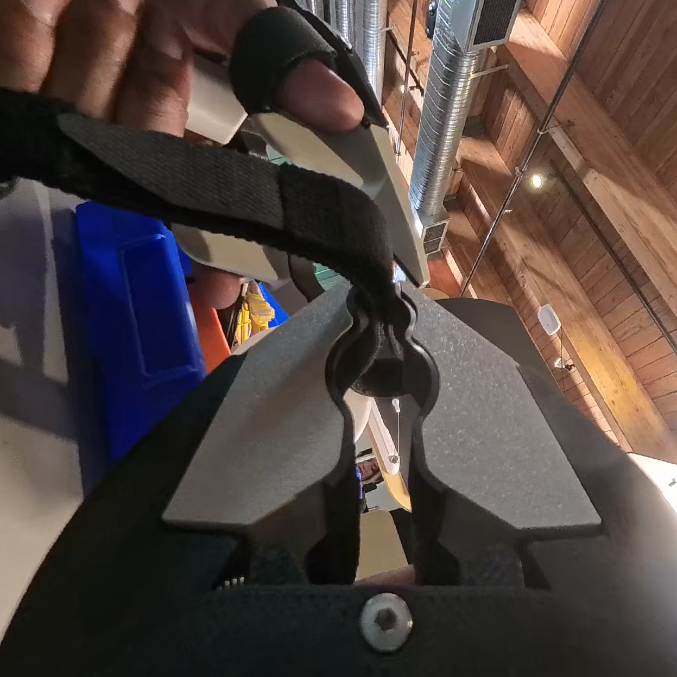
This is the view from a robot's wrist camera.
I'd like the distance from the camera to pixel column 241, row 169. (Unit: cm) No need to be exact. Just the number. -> 8
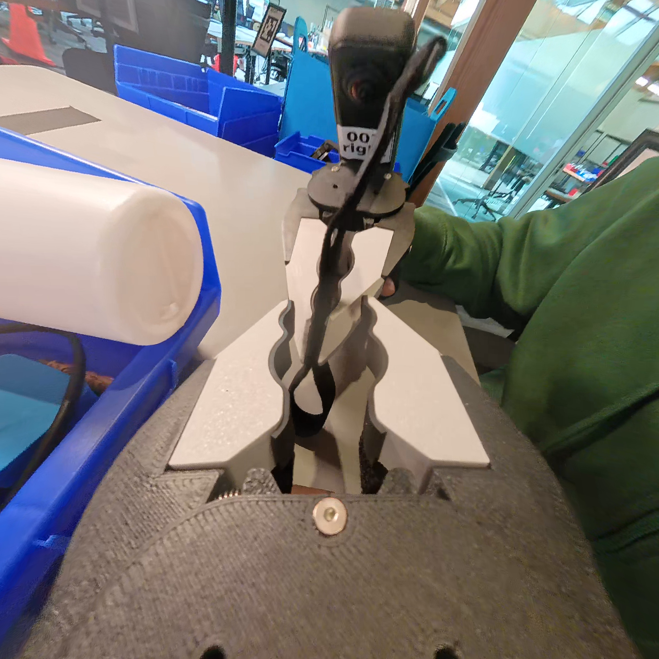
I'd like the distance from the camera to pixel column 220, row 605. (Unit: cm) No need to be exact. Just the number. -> 4
